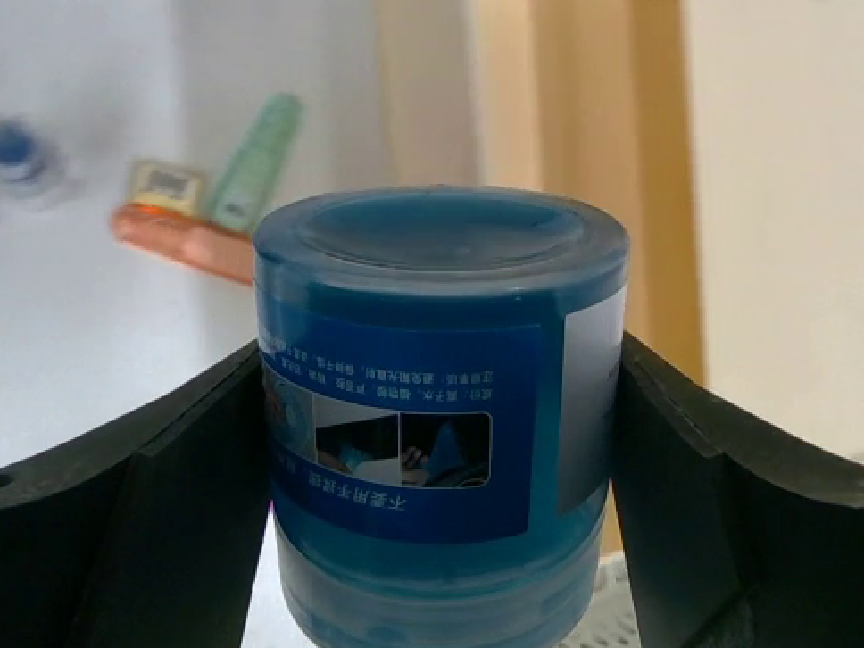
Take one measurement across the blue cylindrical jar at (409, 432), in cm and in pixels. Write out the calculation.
Real span ≈ 5.5 cm
Opposite edges: (270, 432), (609, 432)
Span in the image = 609 - 270 = 339 px
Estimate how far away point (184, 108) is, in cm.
39.0
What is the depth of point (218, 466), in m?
0.103
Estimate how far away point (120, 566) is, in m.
0.075
